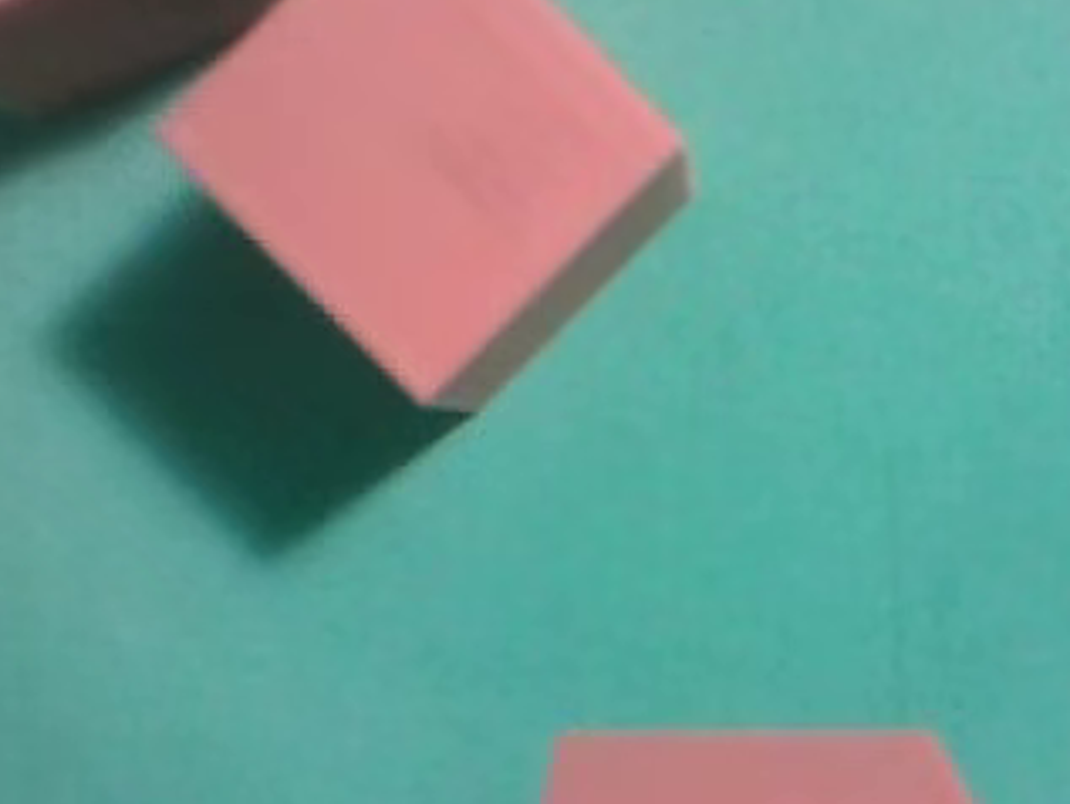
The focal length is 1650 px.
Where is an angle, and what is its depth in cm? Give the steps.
Pixel: (426, 140)
Edge pixels: (284, 2), (584, 303)
Size in pixels = sqrt((584 - 284)^2 + (303 - 2)^2) = 425 px
Actual size: about 3.5 cm
Depth = focal length * actual size / size in pixels = 1650 * 3.5 / 425 = 13.6 cm
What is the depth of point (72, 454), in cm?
16.2
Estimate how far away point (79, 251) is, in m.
0.16
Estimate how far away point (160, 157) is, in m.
0.16
